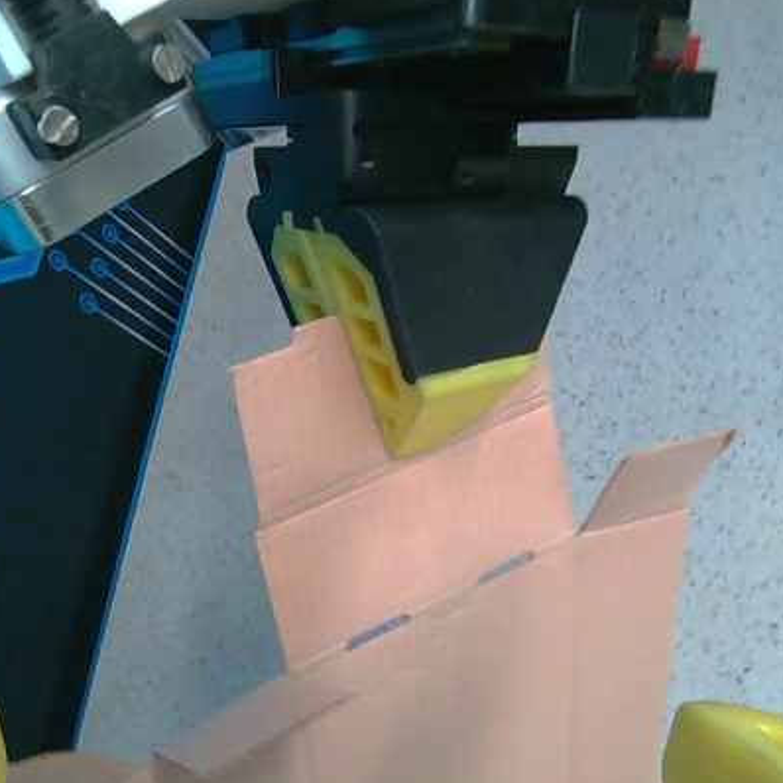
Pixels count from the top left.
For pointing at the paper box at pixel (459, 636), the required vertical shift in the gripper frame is down.
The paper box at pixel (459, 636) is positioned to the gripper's right.
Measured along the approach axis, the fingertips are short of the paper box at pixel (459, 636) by 0.106 meters.
